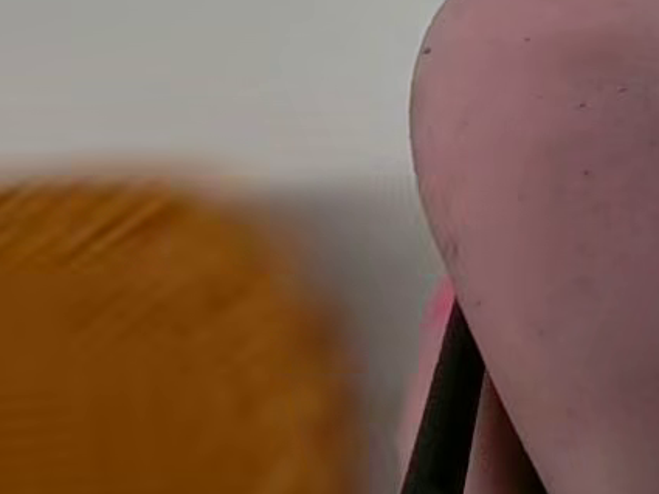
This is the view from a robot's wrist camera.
- 3D distance between the spot at x=320, y=178 and the spot at x=386, y=20: 4.6 cm
- the spot at x=272, y=168 depth: 27.5 cm
- Distance (the spot at x=151, y=110, the spot at x=335, y=264): 6.7 cm
- the spot at x=320, y=178 camera distance: 27.3 cm
